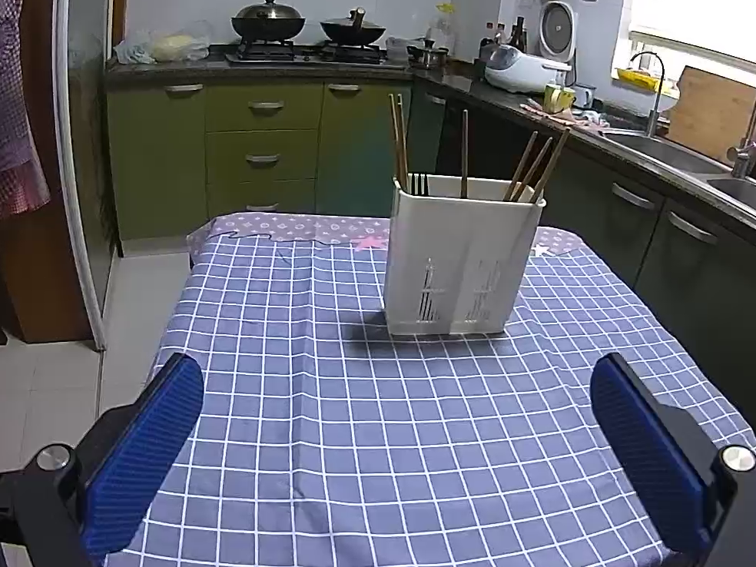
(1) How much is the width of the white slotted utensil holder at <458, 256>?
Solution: 5.6 inches
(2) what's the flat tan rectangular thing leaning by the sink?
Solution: it looks like a wooden cutting board.
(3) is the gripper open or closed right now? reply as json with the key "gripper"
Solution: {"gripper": "open"}
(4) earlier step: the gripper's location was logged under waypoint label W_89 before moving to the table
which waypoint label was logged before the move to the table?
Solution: the waypoint label logged was W_89.
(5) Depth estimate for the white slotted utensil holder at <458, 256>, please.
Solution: 17.9 inches
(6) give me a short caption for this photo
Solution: a robot gripper faces a white holder of chopsticks on a checked tablecloth in a kitchen.
